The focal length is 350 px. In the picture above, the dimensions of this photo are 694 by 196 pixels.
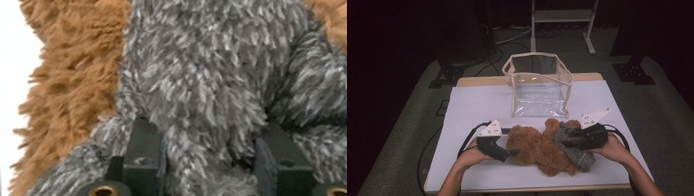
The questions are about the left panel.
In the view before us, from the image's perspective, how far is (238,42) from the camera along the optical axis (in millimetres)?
96

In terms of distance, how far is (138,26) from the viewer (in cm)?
11.3

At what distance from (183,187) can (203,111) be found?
0.020m

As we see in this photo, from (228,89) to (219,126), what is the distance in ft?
0.033

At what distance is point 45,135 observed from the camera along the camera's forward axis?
17.4cm

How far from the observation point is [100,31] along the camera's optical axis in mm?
174

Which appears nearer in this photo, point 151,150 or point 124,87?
point 151,150

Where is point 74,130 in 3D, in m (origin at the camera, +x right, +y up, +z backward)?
(-0.047, -0.016, -0.166)

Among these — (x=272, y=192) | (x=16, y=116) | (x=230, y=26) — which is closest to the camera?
(x=272, y=192)

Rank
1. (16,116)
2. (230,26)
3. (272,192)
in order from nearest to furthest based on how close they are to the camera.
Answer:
(272,192) → (230,26) → (16,116)

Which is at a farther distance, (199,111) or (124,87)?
(124,87)

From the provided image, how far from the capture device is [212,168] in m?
0.085

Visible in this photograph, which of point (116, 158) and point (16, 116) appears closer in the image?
point (116, 158)

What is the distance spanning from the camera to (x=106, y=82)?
165mm

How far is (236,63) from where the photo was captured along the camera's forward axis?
94 mm

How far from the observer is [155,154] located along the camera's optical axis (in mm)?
80

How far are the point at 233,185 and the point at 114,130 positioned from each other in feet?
0.133

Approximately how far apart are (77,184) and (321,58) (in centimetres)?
7.4

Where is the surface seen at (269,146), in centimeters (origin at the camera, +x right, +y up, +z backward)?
(2.3, -1.2, -8.3)

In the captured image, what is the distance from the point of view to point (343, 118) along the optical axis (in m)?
0.097

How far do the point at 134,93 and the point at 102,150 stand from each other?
0.77 inches

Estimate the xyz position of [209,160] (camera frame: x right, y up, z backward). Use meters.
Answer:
(0.009, -0.015, -0.086)
